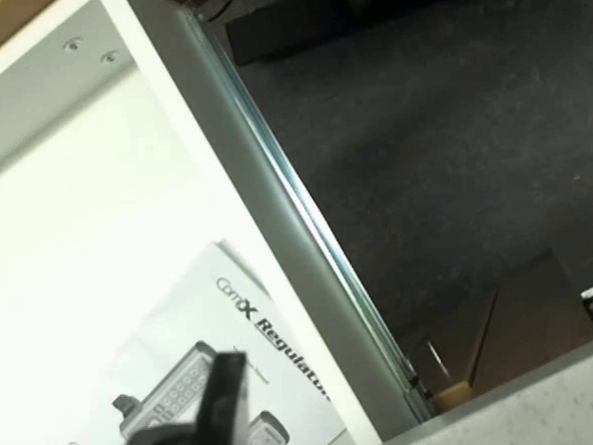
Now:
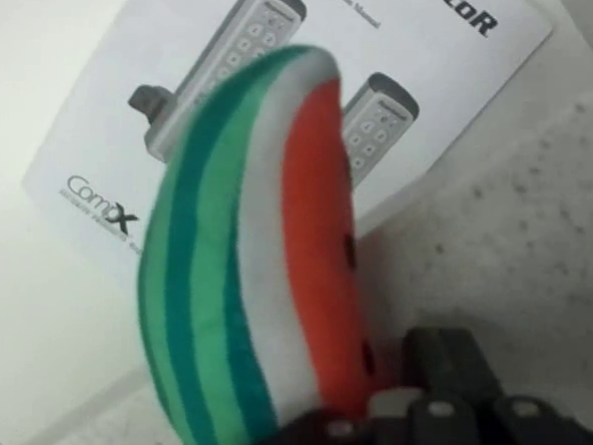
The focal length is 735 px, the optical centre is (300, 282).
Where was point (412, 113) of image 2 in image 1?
[284, 439]
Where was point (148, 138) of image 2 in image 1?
[122, 427]
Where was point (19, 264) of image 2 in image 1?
out of view
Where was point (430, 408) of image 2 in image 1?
on the gripper
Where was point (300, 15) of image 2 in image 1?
hidden
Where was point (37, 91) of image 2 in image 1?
[59, 387]
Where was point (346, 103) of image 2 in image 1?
[245, 426]
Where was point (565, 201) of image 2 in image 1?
out of view
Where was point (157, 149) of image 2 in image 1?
[127, 434]
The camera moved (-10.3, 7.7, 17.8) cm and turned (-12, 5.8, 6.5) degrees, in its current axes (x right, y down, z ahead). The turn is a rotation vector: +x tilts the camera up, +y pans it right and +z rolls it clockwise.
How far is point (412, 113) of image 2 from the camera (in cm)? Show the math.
In image 1: (284, 439)
Lens distortion: small
Corrected for the turn = (284, 439) rotated by (12, -5.8, -6.5) degrees = (219, 288)
Disparity in x = 219 - 412 = -193 px
Pixels from centre = 219 - 300 = -81 px
Depth = (focal length * move right - pixels from centre * move ahead) / disparity = (735 * (-10.3) - (-81) * 17.8) / (-193) = (-7570.5 - (-1441.8)) / (-193) = -6128.7 / (-193) = 31.8 cm
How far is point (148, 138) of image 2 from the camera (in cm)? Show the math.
In image 1: (122, 427)
Lens distortion: small
Corrected for the turn = (122, 427) rotated by (12, -5.8, -6.5) degrees = (55, 297)
Disparity in y = 297 - 138 = 159 px
Pixels from centre = 297 - 282 = 15 px
Depth = (focal length * move down - pixels from centre * move ahead) / disparity = (735 * 7.7 - 15 * 17.8) / 159 = (5659.5 - 267) / 159 = 5392.5 / 159 = 33.9 cm
